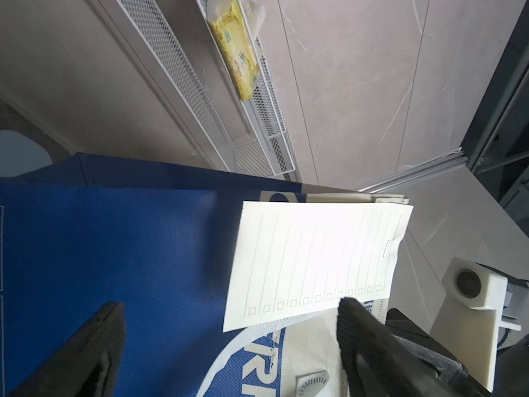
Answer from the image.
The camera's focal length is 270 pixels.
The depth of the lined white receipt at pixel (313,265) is 169 millimetres.
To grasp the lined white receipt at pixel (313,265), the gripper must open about 70 millimetres.
